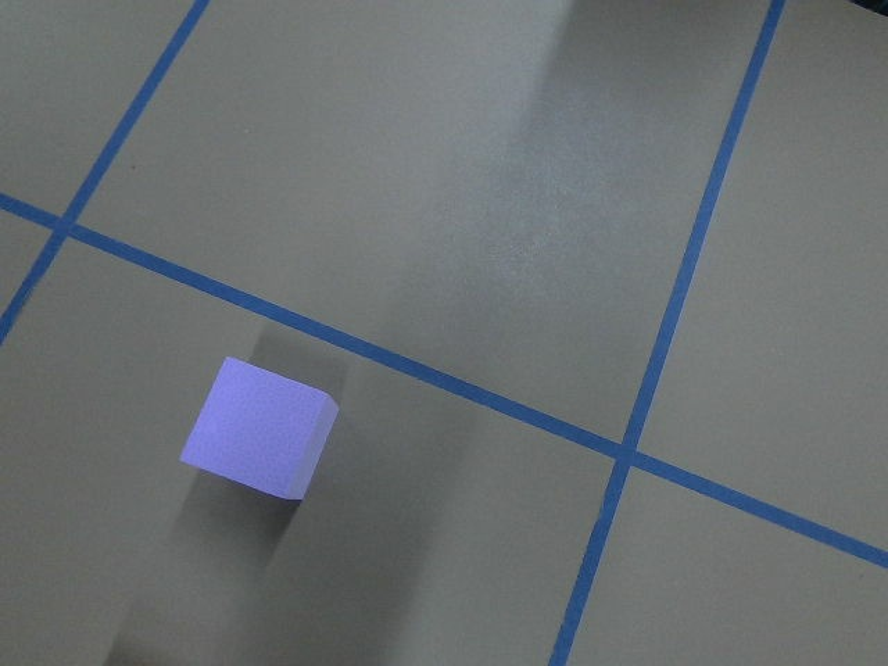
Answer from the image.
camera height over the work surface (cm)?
The camera is at 41.3 cm.
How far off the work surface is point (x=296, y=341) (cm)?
Its height is 0.0 cm.
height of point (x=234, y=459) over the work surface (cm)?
Its height is 6.0 cm.
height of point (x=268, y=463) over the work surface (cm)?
Its height is 6.0 cm.
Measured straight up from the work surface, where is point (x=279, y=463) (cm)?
It's 6.0 cm up.
